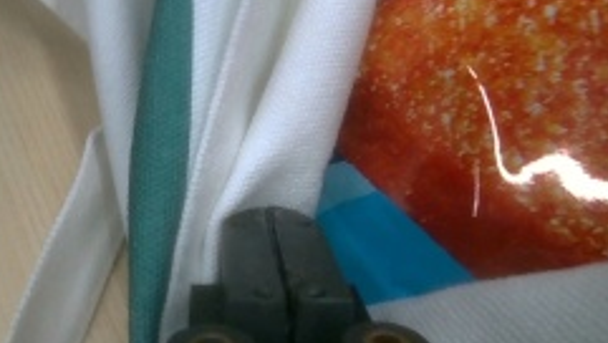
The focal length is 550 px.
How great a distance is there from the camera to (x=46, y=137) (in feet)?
0.507

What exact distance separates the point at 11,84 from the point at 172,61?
0.296 feet

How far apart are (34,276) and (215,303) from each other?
0.077 meters

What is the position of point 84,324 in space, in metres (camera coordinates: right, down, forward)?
(-0.058, 0.040, 0.135)

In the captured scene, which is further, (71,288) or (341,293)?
(71,288)

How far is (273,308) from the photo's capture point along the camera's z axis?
0.077 meters

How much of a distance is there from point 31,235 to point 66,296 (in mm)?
22

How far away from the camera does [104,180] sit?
0.486 ft

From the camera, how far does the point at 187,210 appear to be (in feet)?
0.331

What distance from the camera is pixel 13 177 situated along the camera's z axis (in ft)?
0.486

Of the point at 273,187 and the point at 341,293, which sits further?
the point at 273,187

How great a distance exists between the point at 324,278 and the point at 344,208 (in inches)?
1.60

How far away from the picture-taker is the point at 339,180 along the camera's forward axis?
128 mm

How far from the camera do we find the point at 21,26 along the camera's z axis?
16.7 centimetres

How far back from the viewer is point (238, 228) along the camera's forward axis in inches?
3.91

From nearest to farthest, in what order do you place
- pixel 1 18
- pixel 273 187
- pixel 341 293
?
pixel 341 293 < pixel 273 187 < pixel 1 18

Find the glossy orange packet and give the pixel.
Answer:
(536, 76)

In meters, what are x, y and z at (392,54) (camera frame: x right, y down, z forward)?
(0.021, -0.029, 0.143)
